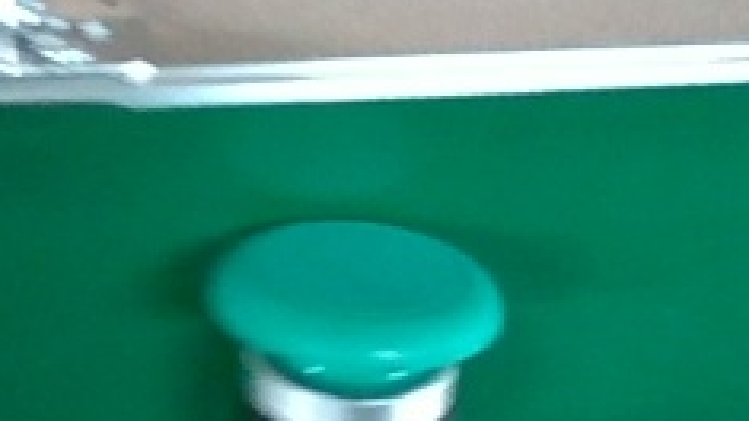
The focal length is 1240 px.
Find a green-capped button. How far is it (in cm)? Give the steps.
Location: (358, 307)
Endpoints: (208, 309), (501, 309)
Size in the image = 501 - 208 = 293 px
Real size ~ 4.2 cm
Depth = focal length * real size / size in the image = 1240 * 4.2 / 293 = 17.8 cm
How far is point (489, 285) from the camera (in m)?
0.18
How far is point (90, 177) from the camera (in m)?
0.18
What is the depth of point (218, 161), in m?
0.18
